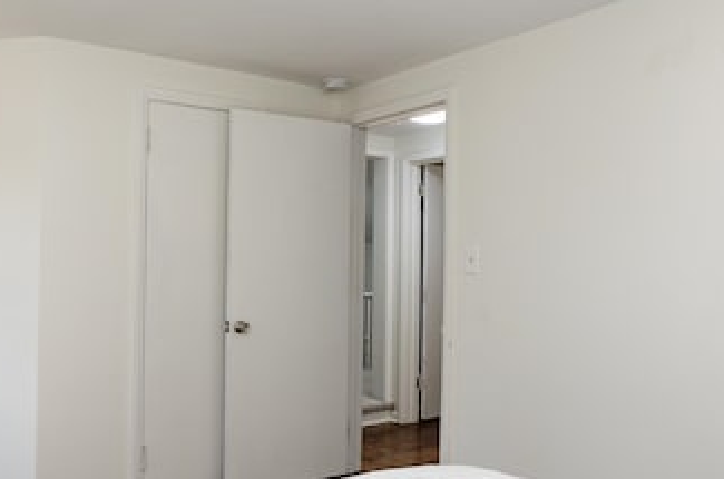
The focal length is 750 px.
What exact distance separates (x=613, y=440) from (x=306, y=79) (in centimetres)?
238

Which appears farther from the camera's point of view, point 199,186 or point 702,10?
point 199,186

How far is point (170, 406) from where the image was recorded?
366 centimetres

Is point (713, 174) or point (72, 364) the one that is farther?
point (72, 364)

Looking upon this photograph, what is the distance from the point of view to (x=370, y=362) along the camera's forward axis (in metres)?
5.83

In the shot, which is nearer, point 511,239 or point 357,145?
point 511,239

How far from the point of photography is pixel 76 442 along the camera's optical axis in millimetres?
3382

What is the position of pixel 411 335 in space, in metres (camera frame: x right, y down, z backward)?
(0.36, 0.73, -5.68)

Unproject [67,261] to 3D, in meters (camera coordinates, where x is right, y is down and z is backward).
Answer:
(-1.36, 0.10, -3.38)

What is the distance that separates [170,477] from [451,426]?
1.42 meters

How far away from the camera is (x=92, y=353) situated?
344 cm

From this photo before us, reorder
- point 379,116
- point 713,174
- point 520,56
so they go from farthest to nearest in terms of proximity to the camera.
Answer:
point 379,116 → point 520,56 → point 713,174

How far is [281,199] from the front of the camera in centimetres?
397

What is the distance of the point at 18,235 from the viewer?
3.31 meters

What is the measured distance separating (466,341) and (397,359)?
2328 millimetres

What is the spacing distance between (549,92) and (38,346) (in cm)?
248

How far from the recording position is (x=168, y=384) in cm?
366

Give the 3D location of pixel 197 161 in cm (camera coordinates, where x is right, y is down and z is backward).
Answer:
(-84, -39, -378)

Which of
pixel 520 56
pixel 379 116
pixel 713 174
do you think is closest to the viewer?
pixel 713 174

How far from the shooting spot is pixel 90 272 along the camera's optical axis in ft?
11.3

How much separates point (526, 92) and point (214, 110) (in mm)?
1569

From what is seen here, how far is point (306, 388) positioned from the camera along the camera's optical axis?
13.3 ft

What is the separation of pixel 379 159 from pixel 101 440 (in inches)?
118
